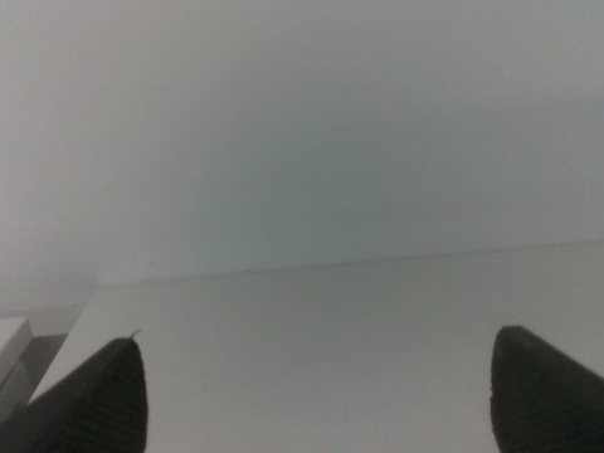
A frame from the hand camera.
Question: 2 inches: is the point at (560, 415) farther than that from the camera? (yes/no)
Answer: Yes.

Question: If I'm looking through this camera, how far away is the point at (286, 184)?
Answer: Somewhere near 24.7 inches.

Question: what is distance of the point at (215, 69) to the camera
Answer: Its depth is about 22.8 inches.

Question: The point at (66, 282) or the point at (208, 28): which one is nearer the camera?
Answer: The point at (208, 28), I think.

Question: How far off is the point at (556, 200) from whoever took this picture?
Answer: It's roughly 25.7 inches from the lens.

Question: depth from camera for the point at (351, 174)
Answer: The camera is 24.7 inches from the point at (351, 174).

